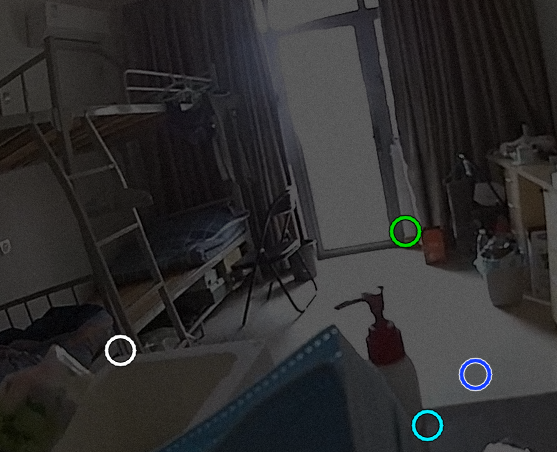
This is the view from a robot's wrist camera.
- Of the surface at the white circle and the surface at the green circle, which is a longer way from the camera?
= surface at the green circle
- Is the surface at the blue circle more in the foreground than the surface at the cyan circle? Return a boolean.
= false
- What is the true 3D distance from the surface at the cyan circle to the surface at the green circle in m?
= 3.52
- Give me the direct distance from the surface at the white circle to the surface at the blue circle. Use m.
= 1.56
